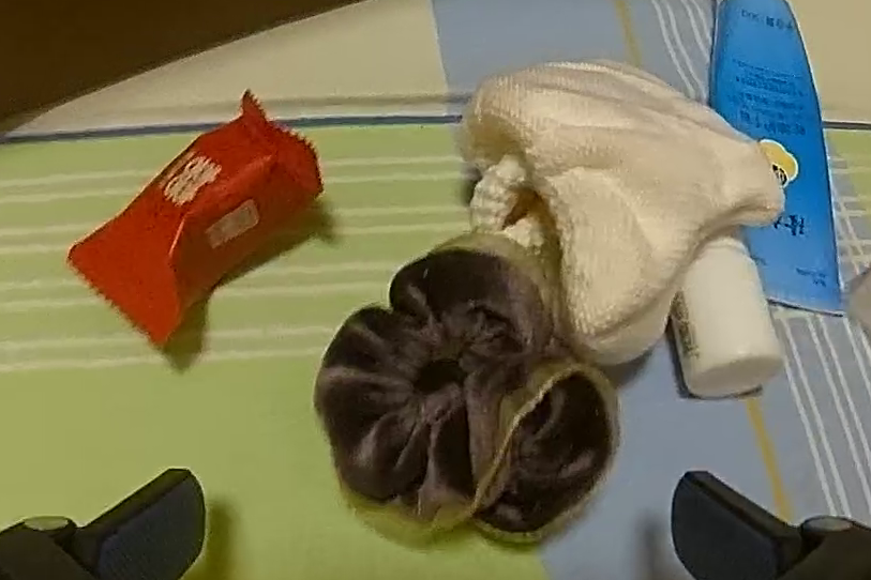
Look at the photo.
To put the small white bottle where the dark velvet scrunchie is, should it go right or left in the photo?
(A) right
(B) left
(B)
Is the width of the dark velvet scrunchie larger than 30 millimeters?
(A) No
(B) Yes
(B)
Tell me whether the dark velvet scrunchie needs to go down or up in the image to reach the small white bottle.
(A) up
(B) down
(A)
